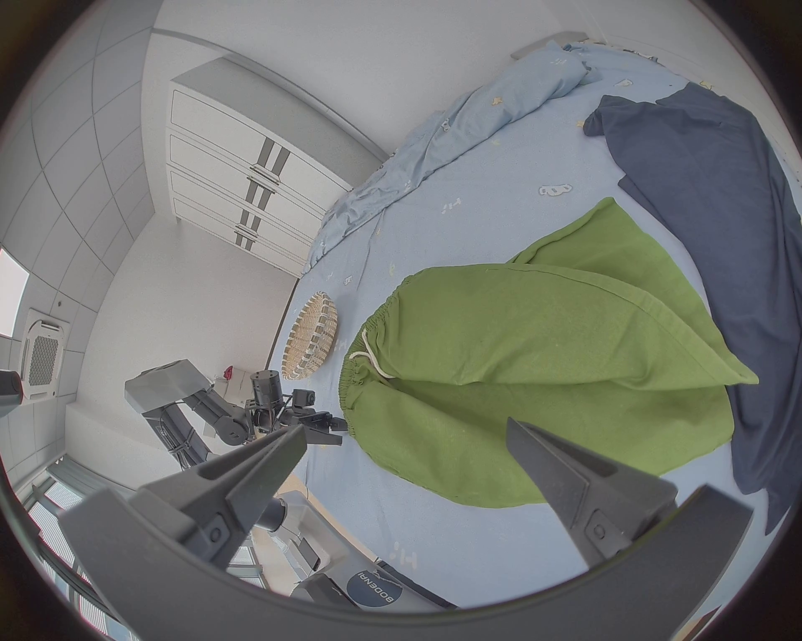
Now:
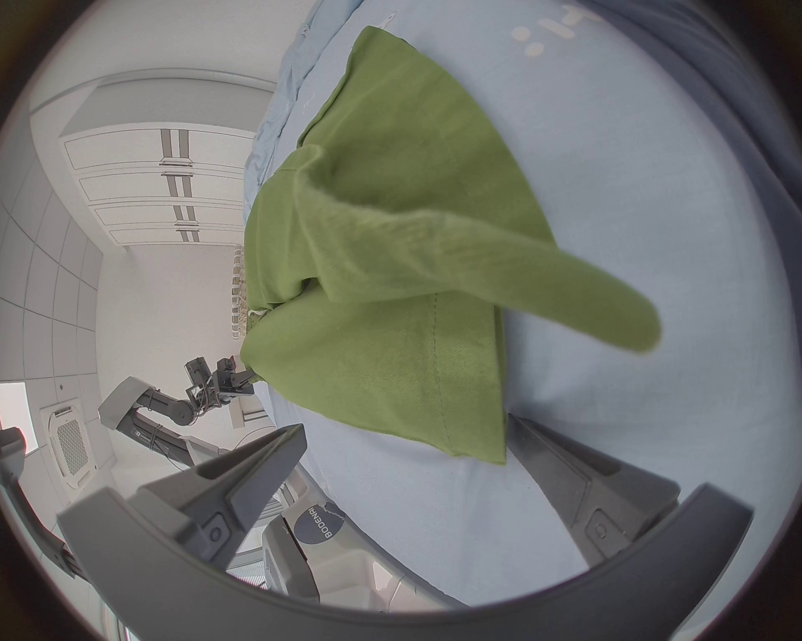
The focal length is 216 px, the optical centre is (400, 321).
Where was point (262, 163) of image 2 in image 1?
[357, 221]
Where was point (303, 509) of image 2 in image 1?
[351, 572]
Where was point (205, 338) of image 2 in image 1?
[214, 339]
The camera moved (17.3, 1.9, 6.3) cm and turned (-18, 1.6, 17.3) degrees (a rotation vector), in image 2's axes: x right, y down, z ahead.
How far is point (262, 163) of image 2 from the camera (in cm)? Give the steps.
Same point in image 1: (357, 221)
Lens distortion: too large to triangulate
Depth ~ 63.3 cm
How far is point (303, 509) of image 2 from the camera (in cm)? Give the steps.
Same point in image 1: (351, 572)
Lens distortion: too large to triangulate
Depth ~ 24.7 cm
